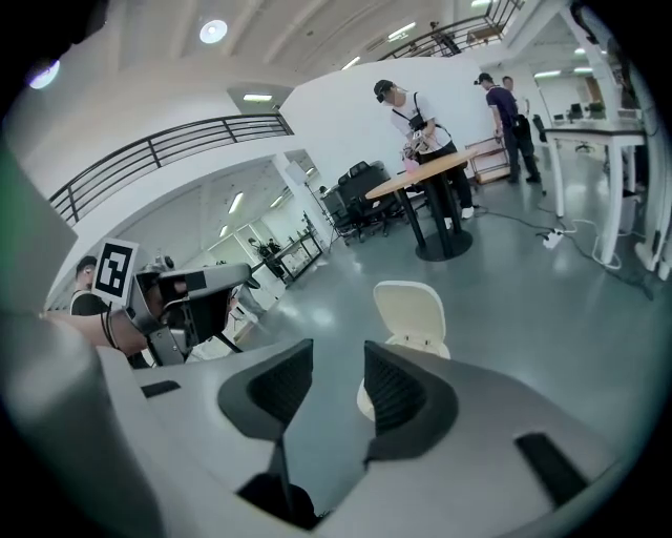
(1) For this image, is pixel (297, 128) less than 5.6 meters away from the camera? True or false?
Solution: true
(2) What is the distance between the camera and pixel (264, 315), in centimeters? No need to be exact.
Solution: 232 centimeters
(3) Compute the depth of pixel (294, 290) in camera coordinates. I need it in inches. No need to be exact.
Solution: 98 inches
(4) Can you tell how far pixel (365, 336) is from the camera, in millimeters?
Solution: 1032 millimeters
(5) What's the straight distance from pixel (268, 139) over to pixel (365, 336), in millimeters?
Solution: 3897 millimeters
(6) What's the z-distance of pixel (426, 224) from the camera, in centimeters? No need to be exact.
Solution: 185 centimeters
